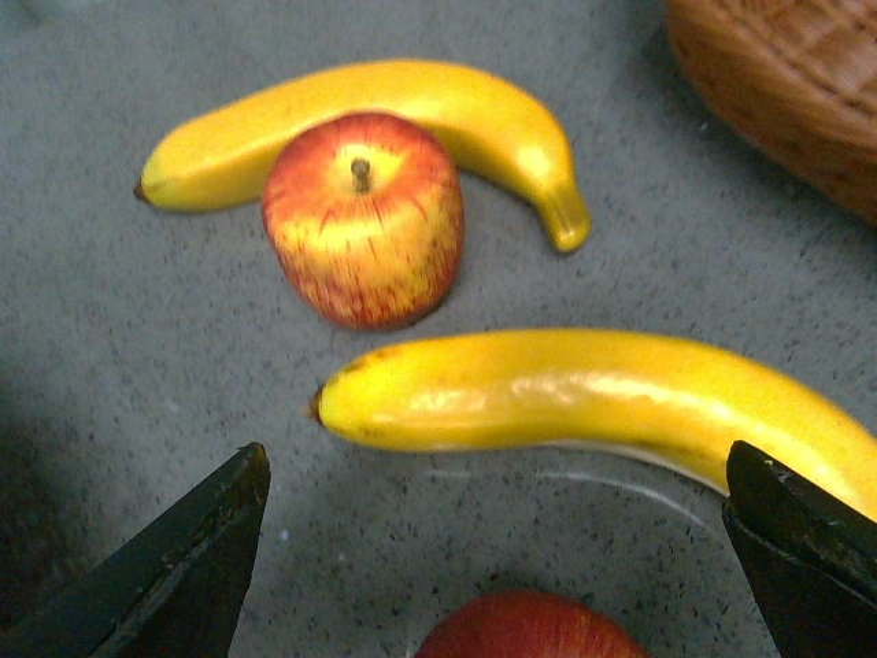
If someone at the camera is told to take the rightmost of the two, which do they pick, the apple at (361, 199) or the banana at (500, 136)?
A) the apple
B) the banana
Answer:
B) the banana
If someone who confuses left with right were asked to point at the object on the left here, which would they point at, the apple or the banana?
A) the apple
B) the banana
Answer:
B) the banana
